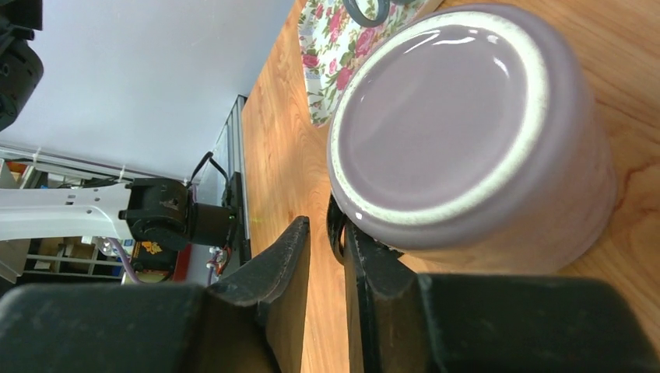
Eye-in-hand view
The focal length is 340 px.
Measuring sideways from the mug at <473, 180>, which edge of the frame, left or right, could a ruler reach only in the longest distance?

left

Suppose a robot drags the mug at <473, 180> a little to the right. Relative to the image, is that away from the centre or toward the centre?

away from the centre

